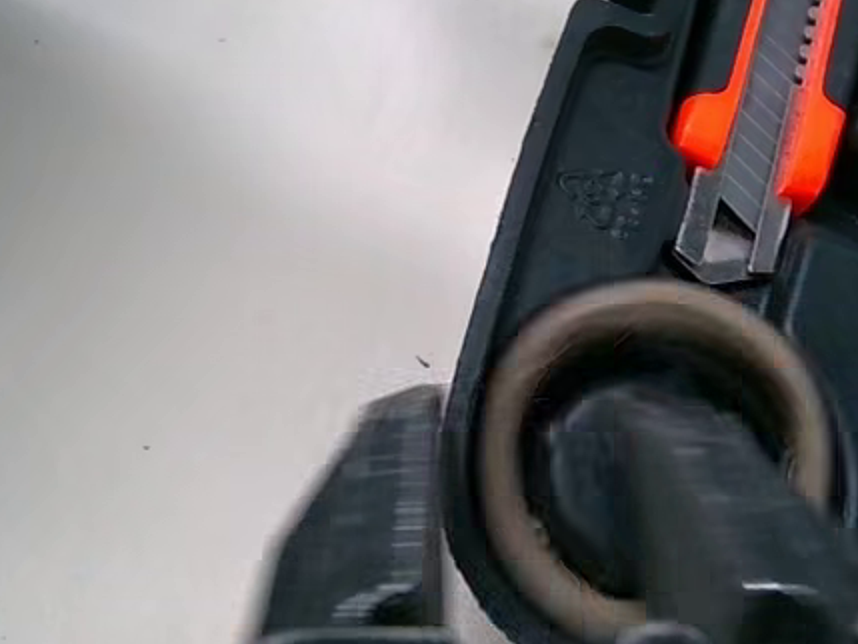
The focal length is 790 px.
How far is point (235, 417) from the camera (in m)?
0.14
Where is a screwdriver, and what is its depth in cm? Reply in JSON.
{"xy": [759, 125], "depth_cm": 13.7}
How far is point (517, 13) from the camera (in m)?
0.17
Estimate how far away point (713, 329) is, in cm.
11.6
